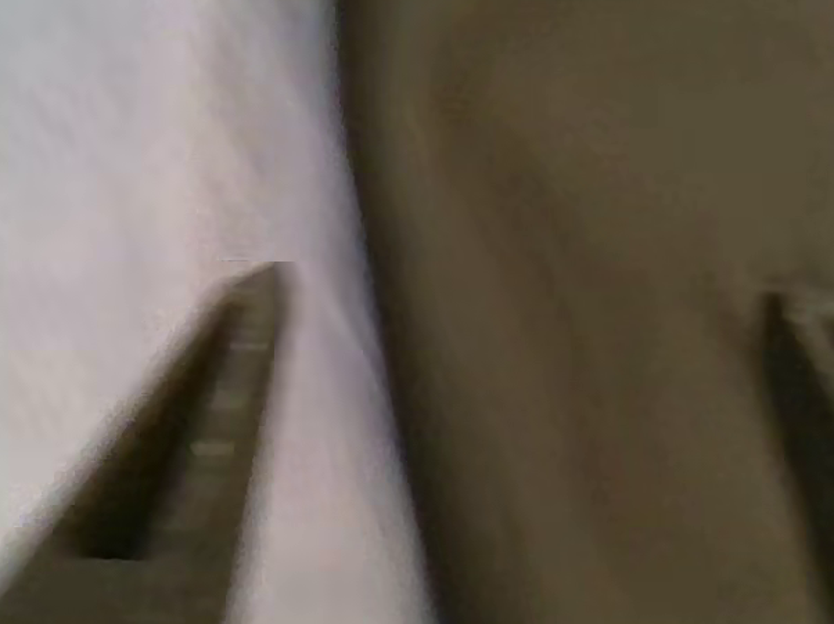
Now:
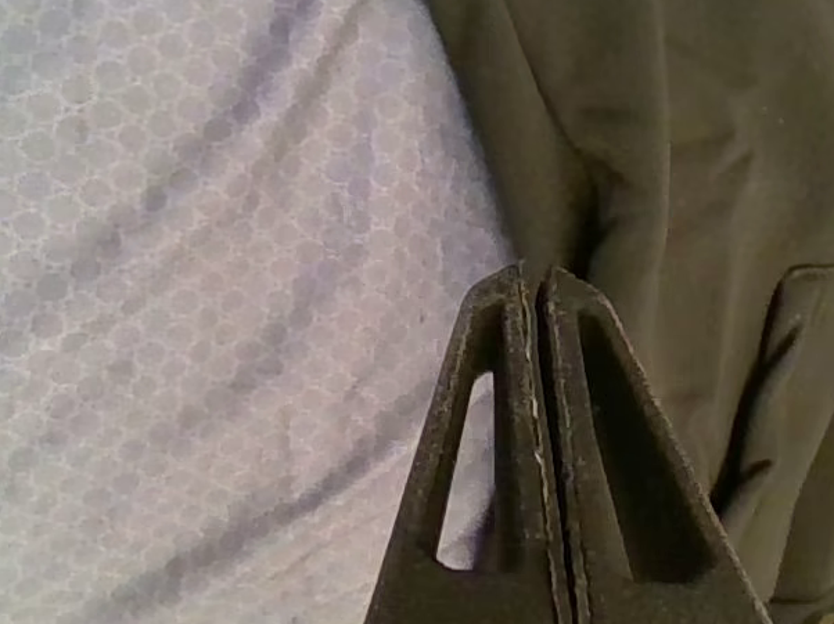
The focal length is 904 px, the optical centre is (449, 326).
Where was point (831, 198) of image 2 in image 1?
out of view
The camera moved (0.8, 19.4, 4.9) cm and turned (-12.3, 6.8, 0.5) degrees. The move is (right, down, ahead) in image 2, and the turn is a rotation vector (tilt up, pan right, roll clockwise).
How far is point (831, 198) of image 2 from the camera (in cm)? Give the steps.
Same point in image 1: out of view, so can't triangulate
Depth ≈ 31.8 cm
